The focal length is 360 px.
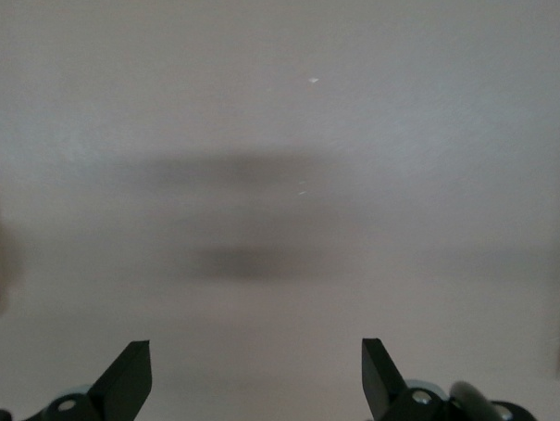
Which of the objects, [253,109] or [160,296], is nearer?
[253,109]

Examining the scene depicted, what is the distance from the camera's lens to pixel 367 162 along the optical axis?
318 millimetres

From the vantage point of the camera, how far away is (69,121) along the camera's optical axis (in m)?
0.345

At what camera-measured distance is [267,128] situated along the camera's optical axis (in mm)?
324

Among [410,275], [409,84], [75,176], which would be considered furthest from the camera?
[75,176]

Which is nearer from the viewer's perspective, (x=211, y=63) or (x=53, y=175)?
(x=211, y=63)

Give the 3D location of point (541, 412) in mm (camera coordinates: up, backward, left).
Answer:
(-191, -334, -247)

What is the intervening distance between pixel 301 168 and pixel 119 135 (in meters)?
0.176

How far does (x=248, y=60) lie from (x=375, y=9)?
0.115 metres

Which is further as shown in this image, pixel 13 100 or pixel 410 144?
pixel 13 100

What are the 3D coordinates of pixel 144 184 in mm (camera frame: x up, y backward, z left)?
(25, -345, 130)

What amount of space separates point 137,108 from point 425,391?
12.85 inches

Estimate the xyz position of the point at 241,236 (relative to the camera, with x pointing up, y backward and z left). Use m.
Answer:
(-0.025, -0.342, 0.037)

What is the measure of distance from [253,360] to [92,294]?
0.593 ft

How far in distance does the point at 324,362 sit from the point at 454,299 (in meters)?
0.137

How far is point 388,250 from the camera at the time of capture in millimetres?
328

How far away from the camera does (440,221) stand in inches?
12.55

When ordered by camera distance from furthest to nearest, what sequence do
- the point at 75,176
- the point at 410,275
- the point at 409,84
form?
the point at 75,176 → the point at 410,275 → the point at 409,84

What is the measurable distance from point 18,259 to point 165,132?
21.3 centimetres

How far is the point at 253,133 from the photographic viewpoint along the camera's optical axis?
0.326 metres

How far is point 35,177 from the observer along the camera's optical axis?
1.173 feet

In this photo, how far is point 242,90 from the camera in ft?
1.055

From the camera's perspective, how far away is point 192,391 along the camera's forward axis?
14.72 inches
